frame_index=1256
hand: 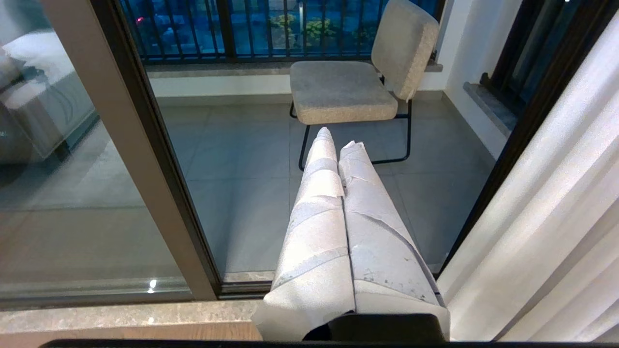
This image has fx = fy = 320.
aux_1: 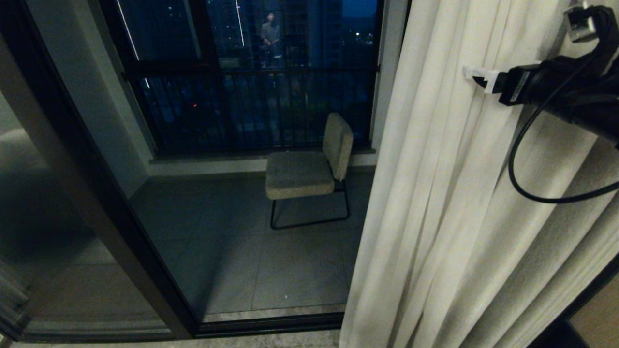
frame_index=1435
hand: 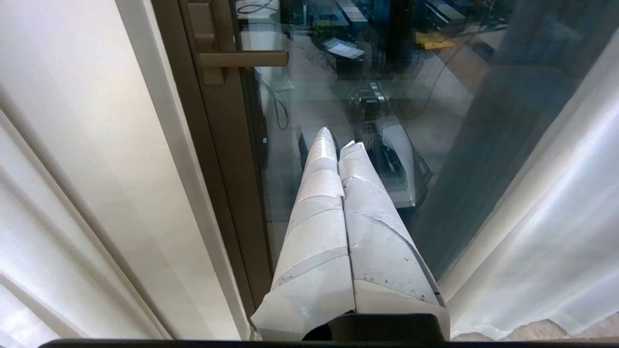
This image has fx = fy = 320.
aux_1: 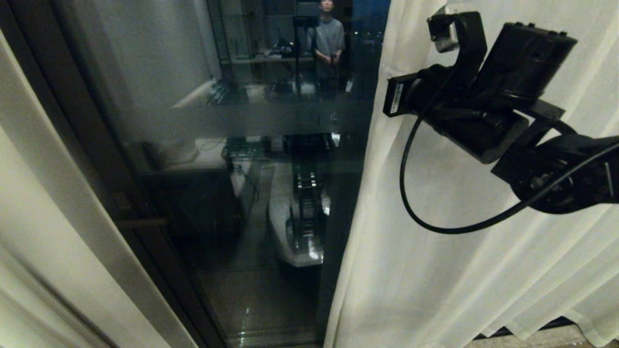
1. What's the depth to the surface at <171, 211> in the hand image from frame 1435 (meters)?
0.50
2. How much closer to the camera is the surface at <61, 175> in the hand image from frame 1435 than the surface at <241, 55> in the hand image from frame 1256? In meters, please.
1.76
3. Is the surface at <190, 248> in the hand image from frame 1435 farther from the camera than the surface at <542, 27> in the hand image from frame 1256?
no
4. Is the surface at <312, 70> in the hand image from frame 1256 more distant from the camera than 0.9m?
yes
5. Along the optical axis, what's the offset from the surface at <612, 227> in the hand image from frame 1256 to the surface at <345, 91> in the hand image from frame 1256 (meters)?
1.02
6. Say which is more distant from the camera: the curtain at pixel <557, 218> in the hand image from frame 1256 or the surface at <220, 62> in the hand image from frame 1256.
surface at <220, 62> in the hand image from frame 1256
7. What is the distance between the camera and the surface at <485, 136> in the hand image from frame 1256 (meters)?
1.77
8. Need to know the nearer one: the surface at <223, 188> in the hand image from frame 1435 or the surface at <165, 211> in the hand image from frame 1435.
surface at <165, 211> in the hand image from frame 1435
